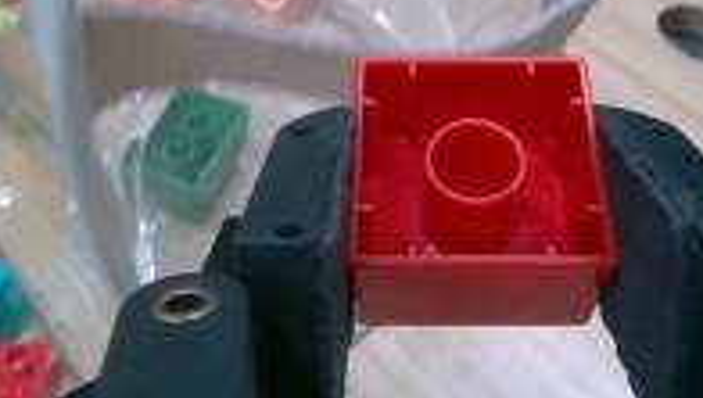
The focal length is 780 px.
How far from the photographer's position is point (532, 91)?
0.361 feet

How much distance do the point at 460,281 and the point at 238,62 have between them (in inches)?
2.62

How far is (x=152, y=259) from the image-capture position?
0.980 ft

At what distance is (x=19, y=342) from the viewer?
10.88 inches

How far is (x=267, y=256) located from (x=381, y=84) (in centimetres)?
4.4

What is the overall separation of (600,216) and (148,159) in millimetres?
244

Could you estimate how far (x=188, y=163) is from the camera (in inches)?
12.12

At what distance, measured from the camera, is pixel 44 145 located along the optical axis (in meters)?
0.33

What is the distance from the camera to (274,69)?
14.1 centimetres

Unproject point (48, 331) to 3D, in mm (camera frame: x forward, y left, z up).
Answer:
(280, 103, -44)

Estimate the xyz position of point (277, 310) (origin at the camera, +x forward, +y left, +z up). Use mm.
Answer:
(75, 7, -10)

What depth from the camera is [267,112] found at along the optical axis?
1.141 feet

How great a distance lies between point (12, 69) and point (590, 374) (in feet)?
0.90

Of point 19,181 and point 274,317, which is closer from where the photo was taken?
point 274,317

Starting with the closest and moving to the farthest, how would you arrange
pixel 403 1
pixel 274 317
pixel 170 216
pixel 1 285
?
pixel 274 317 → pixel 1 285 → pixel 170 216 → pixel 403 1

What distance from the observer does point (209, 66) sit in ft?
0.46

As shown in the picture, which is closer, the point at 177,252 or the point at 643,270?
the point at 643,270
